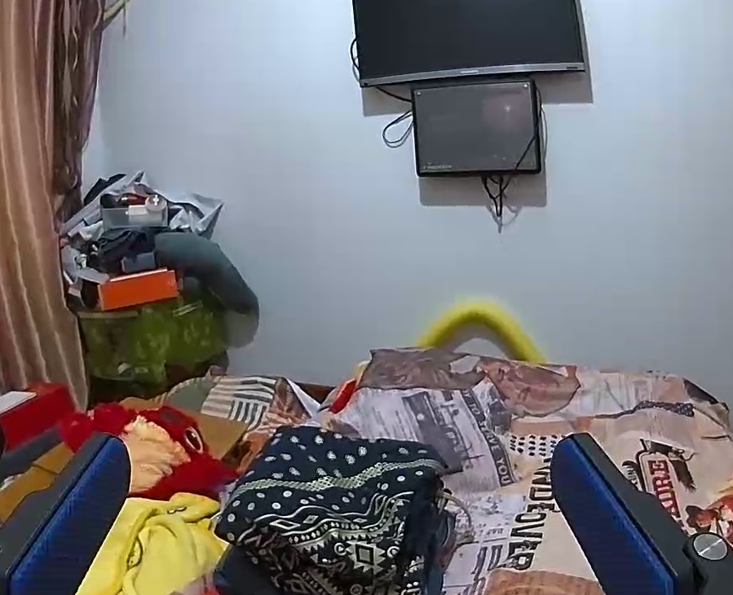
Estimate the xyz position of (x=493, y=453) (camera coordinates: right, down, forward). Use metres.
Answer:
(0.208, 0.252, 0.771)

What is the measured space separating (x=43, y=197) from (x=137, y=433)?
1457 millimetres

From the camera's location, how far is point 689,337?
55.06 inches

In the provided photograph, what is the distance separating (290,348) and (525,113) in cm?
123.3

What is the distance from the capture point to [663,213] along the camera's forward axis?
135.4 centimetres

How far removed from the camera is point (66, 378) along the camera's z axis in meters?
1.68

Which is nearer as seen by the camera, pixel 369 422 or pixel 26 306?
pixel 369 422

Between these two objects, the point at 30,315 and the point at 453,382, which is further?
the point at 30,315

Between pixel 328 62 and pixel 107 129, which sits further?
pixel 107 129

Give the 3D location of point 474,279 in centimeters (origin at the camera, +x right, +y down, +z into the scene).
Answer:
(35.9, -5.8, 164.1)

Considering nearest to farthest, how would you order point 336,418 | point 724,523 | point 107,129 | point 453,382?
point 724,523, point 336,418, point 453,382, point 107,129

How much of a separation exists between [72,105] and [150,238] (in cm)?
86.7

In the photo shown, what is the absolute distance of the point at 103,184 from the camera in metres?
1.99

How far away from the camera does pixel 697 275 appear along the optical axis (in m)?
1.35

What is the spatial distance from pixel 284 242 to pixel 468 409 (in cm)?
121.2

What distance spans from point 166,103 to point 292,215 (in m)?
0.79

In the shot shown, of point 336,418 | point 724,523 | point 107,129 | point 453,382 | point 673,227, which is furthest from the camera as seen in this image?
point 107,129

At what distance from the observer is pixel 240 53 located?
175.5 cm

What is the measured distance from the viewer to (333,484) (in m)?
0.49

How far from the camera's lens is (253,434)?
114.4 centimetres

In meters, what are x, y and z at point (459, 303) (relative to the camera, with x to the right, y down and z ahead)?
(0.313, 0.020, 1.678)

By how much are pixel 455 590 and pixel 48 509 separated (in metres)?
0.54

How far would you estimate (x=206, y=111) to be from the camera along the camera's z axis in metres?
1.86
